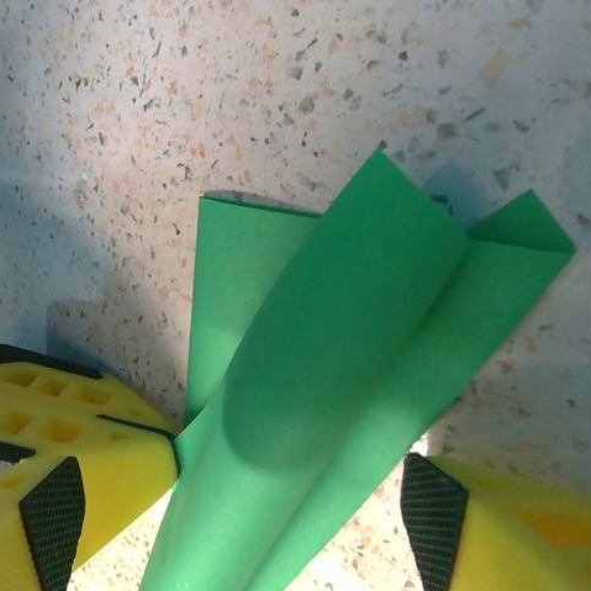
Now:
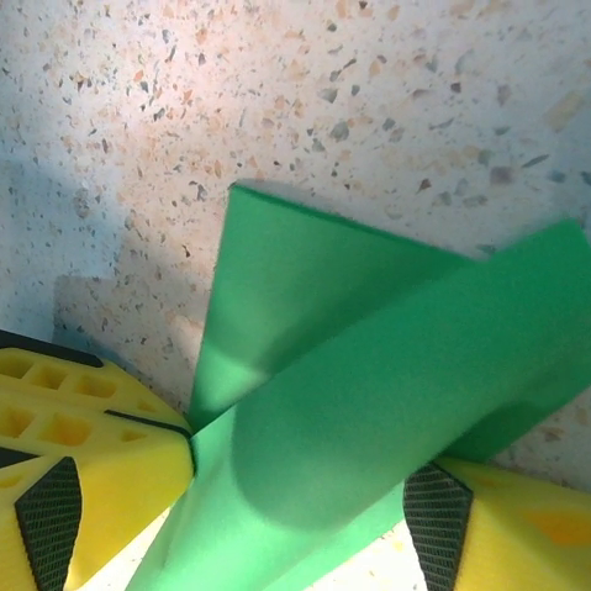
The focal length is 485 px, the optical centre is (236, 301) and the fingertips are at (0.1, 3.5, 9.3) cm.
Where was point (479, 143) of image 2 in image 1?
[426, 104]
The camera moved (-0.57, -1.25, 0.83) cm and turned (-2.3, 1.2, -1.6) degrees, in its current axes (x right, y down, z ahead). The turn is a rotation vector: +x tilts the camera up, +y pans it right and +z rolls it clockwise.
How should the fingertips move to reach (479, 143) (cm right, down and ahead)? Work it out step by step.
Same point in image 1: (426, 104)
Lens distortion: small
With the camera's turn undone = (426, 104) rotated by (2.3, -1.2, 1.6) degrees = (423, 88)
Disparity in x = 423 - 479 = -56 px
Pixels from centre = 423 - 236 = 187 px
Depth = (focal length * move right - pixels from centre * move ahead) / disparity = (485 * (-0.57) - 187 * 0.83) / (-56) = (-276.45 - 155.21) / (-56) = -431.66 / (-56) = 7.7 cm
Right of the camera = (x - centre x) * depth / focal length = (479 - 236) * 7.7 / 485 = 3.9 cm
Down from the camera = (y - centre y) * depth / focal length = (143 - 301) * 7.7 / 485 = -2.5 cm
Offset = (right, down, depth) - fingertips = (3.9, -2.5, 7.7) - (0.1, 3.5, 9.3) = (3.8, -6.0, -1.6) cm
Between the fingers? no
